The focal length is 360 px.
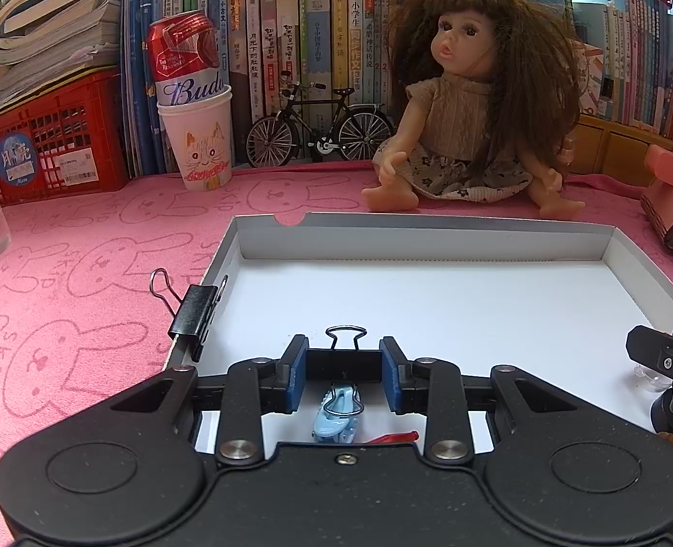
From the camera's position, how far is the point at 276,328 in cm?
19.6

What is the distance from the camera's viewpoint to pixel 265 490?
5.1cm

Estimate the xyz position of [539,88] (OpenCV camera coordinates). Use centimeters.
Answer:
(17.4, -15.8, 24.3)

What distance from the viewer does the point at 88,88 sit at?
0.958 feet

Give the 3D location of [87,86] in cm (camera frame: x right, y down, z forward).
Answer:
(-28.3, -20.5, 29.0)

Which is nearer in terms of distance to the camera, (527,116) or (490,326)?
(490,326)

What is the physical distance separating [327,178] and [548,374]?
0.285m

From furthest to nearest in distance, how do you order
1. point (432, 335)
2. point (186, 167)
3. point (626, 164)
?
point (626, 164)
point (186, 167)
point (432, 335)

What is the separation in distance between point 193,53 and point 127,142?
0.166 metres

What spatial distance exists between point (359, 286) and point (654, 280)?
22.1 cm

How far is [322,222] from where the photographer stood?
236mm

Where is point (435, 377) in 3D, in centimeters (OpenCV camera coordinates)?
(2.7, 2.9, 9.4)

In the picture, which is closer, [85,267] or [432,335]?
[432,335]

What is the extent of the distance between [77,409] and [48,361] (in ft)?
0.166

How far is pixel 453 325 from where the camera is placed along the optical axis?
0.197 m

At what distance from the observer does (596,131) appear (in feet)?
1.189

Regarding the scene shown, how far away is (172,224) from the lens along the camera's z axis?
29.7 centimetres

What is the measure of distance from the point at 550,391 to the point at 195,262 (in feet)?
0.778

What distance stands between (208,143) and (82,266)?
0.552 feet

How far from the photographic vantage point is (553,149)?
284 mm

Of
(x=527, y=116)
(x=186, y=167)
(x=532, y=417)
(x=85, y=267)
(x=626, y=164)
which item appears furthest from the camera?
(x=626, y=164)

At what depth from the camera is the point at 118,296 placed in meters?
0.217

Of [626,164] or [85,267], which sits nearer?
[85,267]
